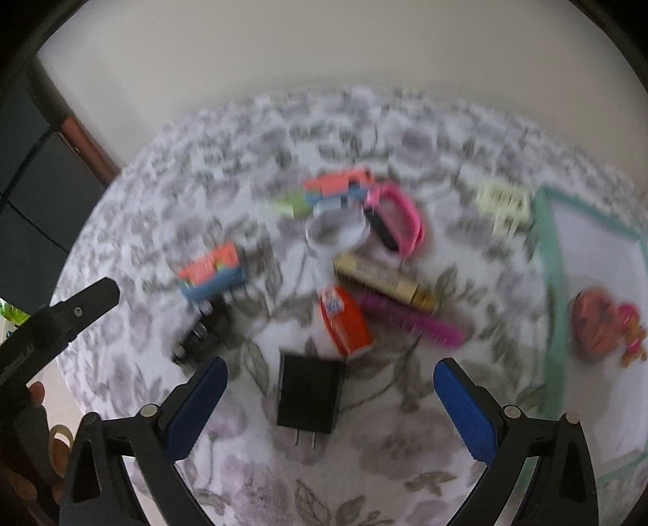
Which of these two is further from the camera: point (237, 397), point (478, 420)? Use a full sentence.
Measured from the camera, the farther of point (237, 397) and point (478, 420) is point (237, 397).

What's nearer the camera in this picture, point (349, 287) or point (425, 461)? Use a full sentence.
Looking at point (349, 287) and point (425, 461), what sits nearer the lens is point (425, 461).

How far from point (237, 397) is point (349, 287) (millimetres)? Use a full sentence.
distance from point (349, 287) to point (237, 397) is roughly 130 mm

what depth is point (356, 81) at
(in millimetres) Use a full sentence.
Measured from the camera, point (356, 81) is 361 mm away.

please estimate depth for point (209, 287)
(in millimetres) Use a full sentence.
The photo places point (209, 287) at a depth of 213 mm.

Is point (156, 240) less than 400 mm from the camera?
Yes.

